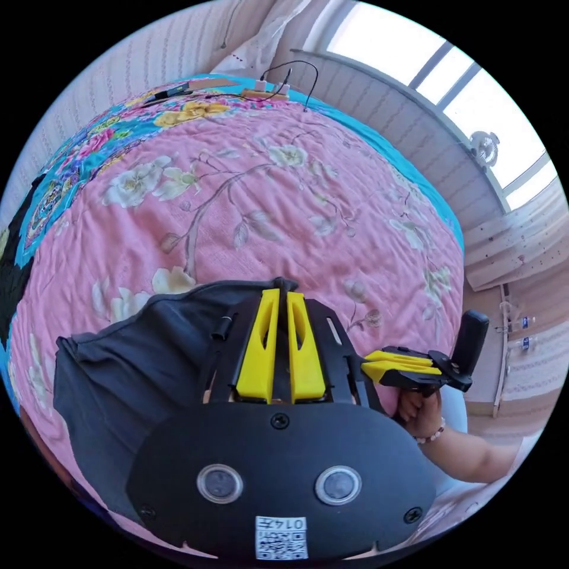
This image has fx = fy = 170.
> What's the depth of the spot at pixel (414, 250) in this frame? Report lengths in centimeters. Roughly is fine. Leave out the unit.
36
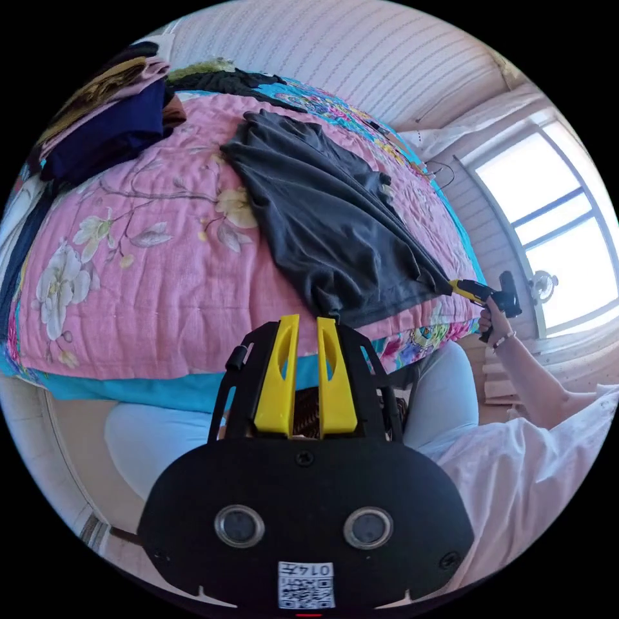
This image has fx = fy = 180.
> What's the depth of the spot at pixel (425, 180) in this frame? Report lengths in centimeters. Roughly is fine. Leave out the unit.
107
